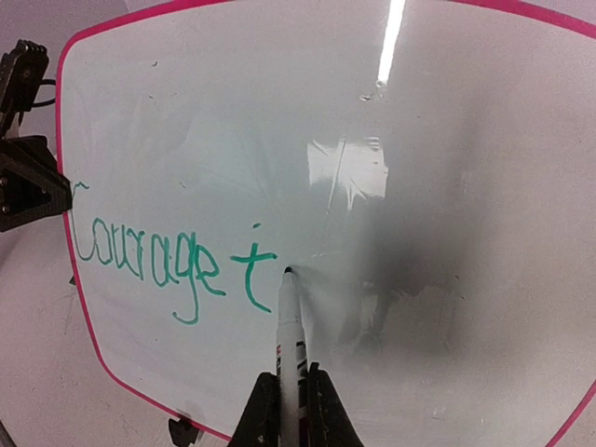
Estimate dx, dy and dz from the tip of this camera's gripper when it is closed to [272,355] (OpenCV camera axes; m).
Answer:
(-0.012, 0.017, 0.065)

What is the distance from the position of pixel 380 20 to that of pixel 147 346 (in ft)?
0.75

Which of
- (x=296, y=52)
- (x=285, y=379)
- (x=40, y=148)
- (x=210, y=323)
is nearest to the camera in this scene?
(x=285, y=379)

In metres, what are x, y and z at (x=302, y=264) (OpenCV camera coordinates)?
(0.005, 0.017, 0.138)

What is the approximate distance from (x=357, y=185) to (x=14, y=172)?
228 millimetres

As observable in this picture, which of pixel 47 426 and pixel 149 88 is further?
pixel 47 426

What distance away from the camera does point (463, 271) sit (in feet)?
0.38

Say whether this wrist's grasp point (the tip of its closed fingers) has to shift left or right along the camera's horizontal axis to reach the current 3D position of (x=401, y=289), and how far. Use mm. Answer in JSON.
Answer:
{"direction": "right", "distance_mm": 43}

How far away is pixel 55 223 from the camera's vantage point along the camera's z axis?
42.1cm

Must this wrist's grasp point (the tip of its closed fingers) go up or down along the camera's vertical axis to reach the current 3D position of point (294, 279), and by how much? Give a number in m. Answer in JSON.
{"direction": "up", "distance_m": 0.027}

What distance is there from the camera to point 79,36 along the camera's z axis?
5.71 inches

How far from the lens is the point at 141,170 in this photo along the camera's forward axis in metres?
0.15

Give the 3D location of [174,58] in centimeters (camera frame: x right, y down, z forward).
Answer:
(-5.4, -7.7, 12.9)

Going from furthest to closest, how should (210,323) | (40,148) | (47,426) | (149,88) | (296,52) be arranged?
(47,426) > (40,148) > (210,323) > (149,88) > (296,52)

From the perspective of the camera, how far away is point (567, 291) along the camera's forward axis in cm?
10.0

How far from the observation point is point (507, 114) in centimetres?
9.3

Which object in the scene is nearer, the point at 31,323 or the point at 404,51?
the point at 404,51

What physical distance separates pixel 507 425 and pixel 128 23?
297 millimetres

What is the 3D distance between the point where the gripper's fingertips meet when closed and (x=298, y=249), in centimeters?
5.9

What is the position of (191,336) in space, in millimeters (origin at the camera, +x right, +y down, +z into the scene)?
(-59, 66, 177)

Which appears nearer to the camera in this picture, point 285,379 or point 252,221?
point 285,379

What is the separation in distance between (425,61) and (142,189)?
0.14m

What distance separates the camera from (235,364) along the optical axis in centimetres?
17.2

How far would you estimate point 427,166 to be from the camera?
0.357ft

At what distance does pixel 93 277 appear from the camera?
0.651 ft

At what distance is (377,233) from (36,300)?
45.5 centimetres

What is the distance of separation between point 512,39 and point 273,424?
14.3cm
